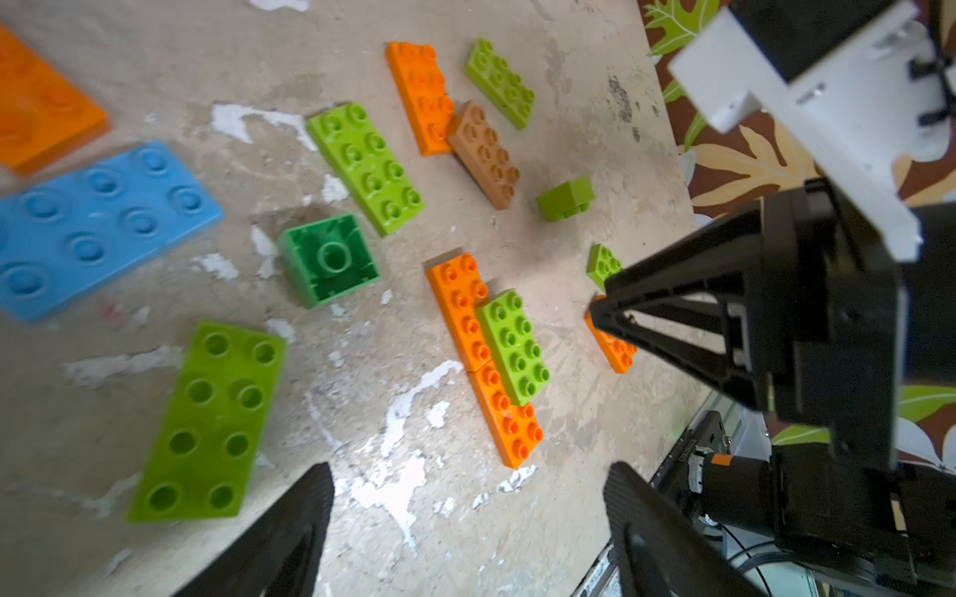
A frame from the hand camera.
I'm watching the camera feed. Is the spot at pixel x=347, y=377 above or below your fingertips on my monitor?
above
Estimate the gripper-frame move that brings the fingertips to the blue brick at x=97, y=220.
left: 12.6 centimeters, up: 5.8 centimeters, forward: 4.8 centimeters
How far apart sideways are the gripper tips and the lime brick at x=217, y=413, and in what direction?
left: 9.4 centimeters
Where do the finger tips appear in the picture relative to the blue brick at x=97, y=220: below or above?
below
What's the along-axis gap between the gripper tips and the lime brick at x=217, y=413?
2.9 centimeters
